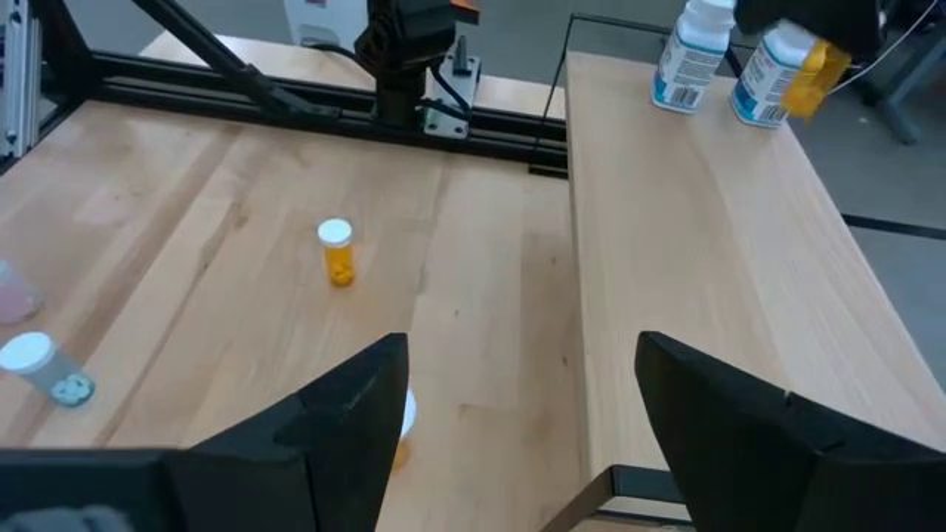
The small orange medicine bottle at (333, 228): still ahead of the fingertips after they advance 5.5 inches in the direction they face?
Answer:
Yes
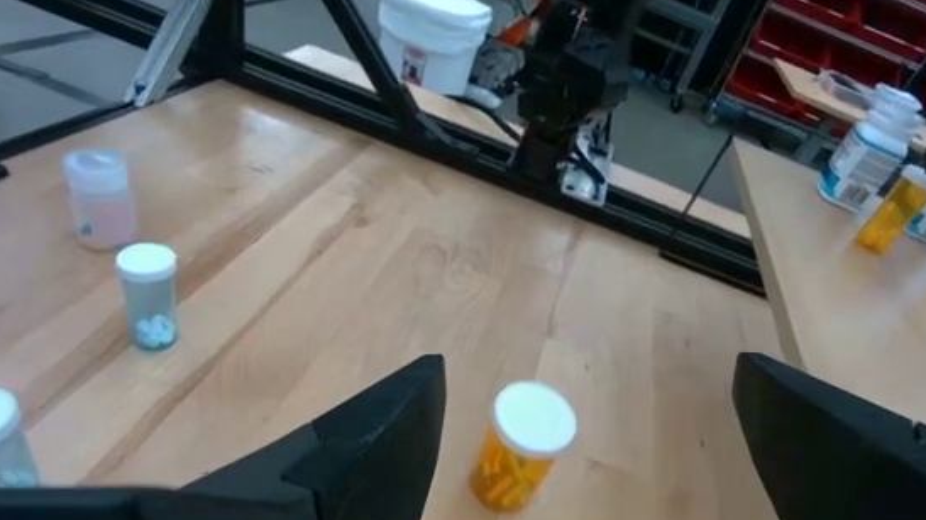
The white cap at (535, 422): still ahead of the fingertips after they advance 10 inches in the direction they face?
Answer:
No
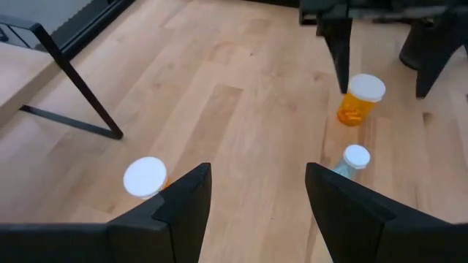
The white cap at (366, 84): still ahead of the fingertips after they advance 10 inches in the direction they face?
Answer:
No
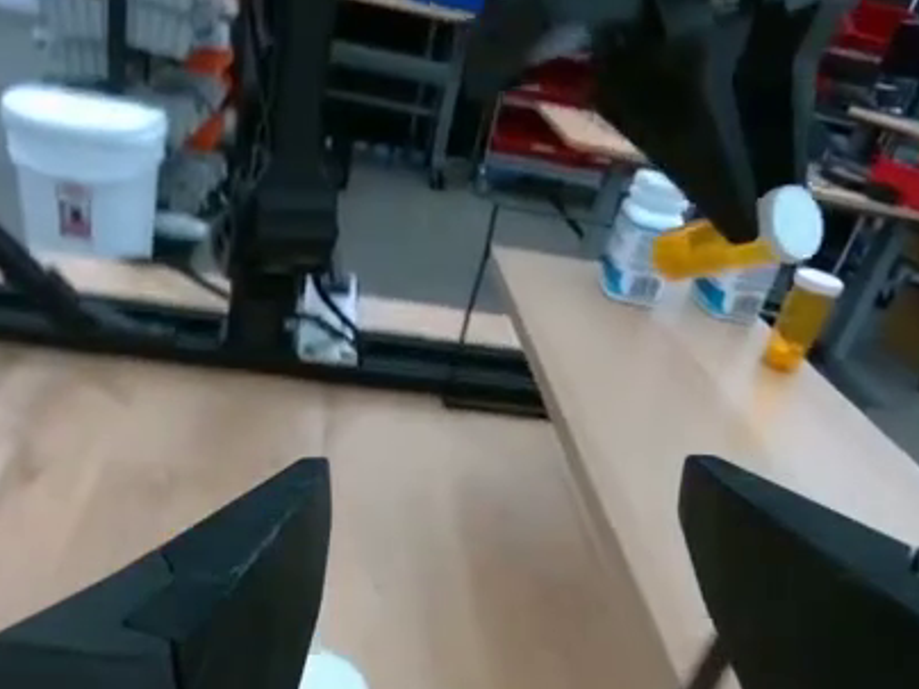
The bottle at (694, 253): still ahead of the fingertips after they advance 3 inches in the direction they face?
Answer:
Yes
